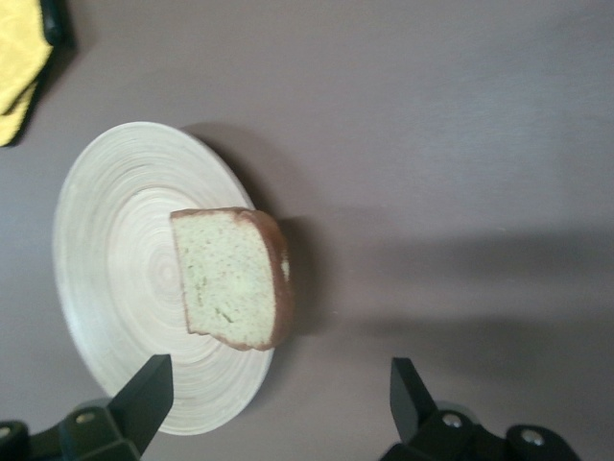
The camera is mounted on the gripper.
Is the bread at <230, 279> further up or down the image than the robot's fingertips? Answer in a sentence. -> The bread at <230, 279> is further up in the image.
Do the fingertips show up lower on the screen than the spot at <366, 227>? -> Yes.
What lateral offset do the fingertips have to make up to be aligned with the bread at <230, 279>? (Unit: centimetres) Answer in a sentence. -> Laterally, the bread at <230, 279> lies away from the gripper tips by 4.8 centimetres to the left.
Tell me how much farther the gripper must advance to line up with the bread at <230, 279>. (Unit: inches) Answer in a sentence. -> Moving straight along its axis, the tool tip reaches the level of the bread at <230, 279> after 4.7 inches.
